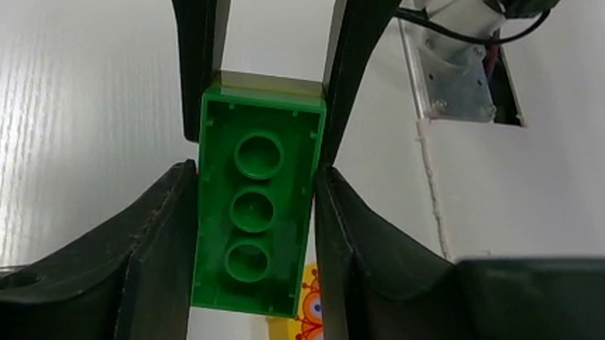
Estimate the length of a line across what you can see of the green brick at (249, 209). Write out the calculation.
Physical size ≈ 6.8 cm
Opposite edges: (237, 309), (267, 78)
Size in pixels = √((267 - 237)² + (309 - 78)²) = 233 px
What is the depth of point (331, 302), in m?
0.10
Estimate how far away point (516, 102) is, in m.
0.56
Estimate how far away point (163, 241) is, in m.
0.10
